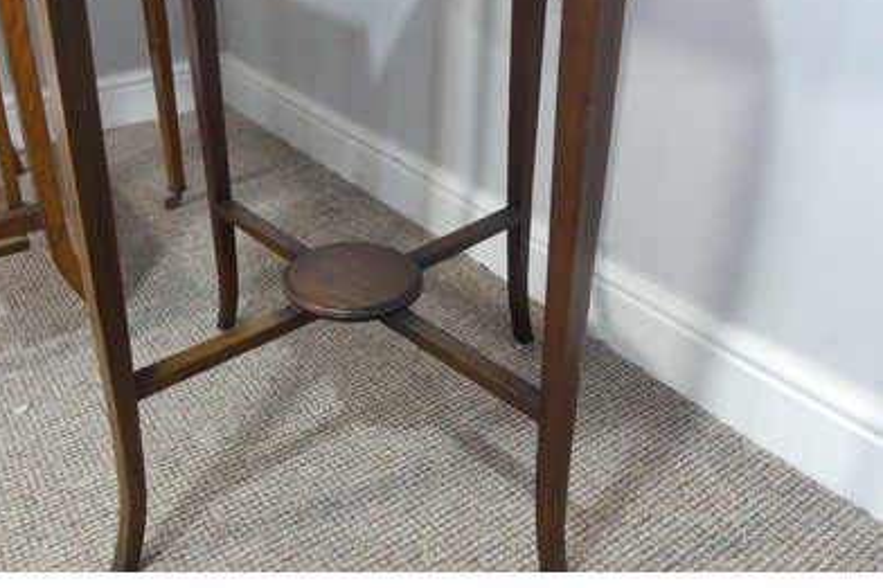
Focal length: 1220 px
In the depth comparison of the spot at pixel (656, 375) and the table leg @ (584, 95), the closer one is the table leg @ (584, 95).
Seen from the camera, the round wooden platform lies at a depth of 4.1 ft.
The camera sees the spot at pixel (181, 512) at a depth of 4.1 ft.
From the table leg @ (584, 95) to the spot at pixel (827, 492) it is 1.8 ft.
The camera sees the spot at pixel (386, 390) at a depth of 4.7 ft.
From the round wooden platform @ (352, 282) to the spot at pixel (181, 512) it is 1.0 ft.
